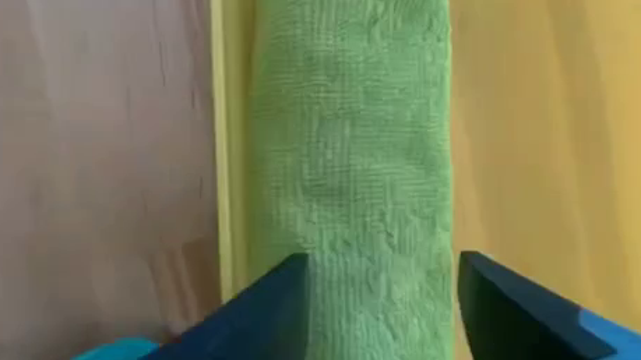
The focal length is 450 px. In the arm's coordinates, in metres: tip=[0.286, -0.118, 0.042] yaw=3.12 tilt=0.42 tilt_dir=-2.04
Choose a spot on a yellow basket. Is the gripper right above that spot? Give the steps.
Yellow basket: at (562, 151)
Where the gripper would land: (378, 269)
Error right in the picture: about 0.090 m
Error up in the picture: about 0.038 m
Picture right, in the arm's axes = (cos(yaw), sin(yaw)) = (cos(3.12), sin(3.12)) = (-1.000, 0.022)
Picture up, in the arm's axes = (-sin(yaw), cos(yaw)) = (-0.022, -1.000)
Move = error right * picture right + error up * picture up = 0.090 * (-1.000, 0.022) + 0.038 * (-0.022, -1.000) = (-0.091, -0.036) m
New position = tip + move = (0.286, -0.118) + (-0.091, -0.036) = (0.195, -0.154) m
Distance to move = sqrt((-0.091)^2 + (-0.036)^2) = 0.098 m
Lined up (within 0.02 m)? 0.098 >= 0.02, so no
